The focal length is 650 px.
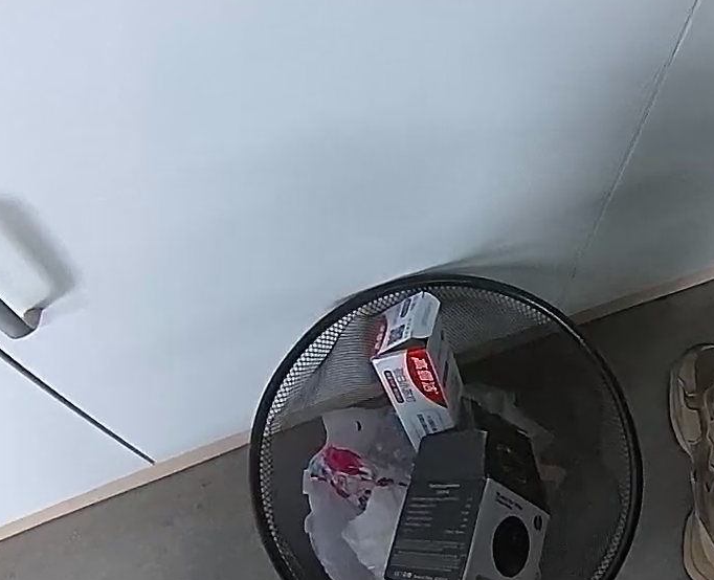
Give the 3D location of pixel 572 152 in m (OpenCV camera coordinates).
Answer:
(0.124, -0.085, 0.363)

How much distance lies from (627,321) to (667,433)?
0.461 feet

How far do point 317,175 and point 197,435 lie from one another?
1.158 ft

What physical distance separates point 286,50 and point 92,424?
33.8 centimetres

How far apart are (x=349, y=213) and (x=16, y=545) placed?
1.928ft

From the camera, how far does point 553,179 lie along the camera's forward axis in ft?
1.27

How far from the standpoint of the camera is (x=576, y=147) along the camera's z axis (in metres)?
0.36

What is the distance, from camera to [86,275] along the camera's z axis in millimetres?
304

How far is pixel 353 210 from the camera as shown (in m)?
0.35

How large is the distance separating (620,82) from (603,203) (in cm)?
14.3

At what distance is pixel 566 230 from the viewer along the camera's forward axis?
46.4cm

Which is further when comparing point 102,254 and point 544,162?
point 544,162

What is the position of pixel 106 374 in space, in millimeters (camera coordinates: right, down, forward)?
(-168, 49, 403)

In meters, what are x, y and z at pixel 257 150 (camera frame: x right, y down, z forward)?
(-0.045, -0.062, 0.279)

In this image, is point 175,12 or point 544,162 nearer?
point 175,12

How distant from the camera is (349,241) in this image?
0.38 metres

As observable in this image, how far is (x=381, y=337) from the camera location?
0.45 m

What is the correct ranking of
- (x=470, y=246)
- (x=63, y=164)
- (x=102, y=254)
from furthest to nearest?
(x=470, y=246)
(x=102, y=254)
(x=63, y=164)

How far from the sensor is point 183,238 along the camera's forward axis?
1.032 ft

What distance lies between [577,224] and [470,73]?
0.722 ft

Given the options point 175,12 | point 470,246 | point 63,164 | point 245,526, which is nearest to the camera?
point 175,12

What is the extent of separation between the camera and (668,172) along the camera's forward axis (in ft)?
1.39

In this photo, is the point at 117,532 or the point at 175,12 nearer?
the point at 175,12
